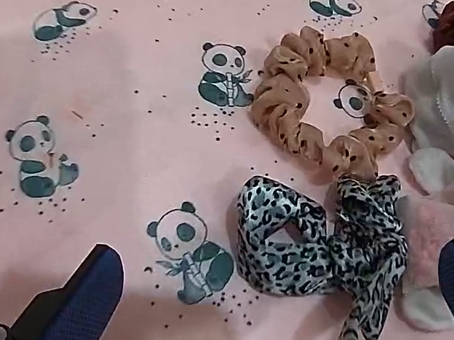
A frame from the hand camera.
Is the tan dotted scrunchie near (305, 54) narrow enough for a parallel gripper with a 0.12 meters stroke? Yes or no?
Yes

Right or left: which way would the tan dotted scrunchie near (305, 54) need to move to be horizontally centred in the frame?
Left

Which direction on screen, down or up, brings the tan dotted scrunchie near (305, 54) to the leopard-print scrunchie near (358, 259)?
Down

Which horizontal direction should the leopard-print scrunchie near (358, 259) be moved so that it is in the centre of the image, not off to one side?
Left

